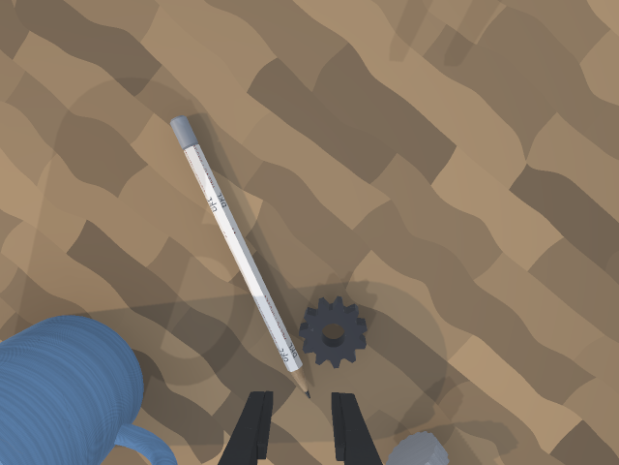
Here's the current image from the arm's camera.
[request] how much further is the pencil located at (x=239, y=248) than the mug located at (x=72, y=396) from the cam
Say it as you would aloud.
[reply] four centimetres
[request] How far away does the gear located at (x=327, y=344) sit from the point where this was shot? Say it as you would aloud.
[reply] twenty-three centimetres
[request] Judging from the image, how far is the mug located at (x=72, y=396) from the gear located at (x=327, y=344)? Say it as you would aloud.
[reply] eleven centimetres
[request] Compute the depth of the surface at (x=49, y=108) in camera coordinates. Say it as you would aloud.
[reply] twenty-three centimetres
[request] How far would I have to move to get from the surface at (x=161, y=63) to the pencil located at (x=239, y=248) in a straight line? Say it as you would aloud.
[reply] nine centimetres
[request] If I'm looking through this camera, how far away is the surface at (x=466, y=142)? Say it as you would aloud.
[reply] twenty-two centimetres
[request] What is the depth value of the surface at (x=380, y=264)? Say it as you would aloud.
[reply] twenty-three centimetres
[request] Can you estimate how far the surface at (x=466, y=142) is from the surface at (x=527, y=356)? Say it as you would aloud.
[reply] eleven centimetres
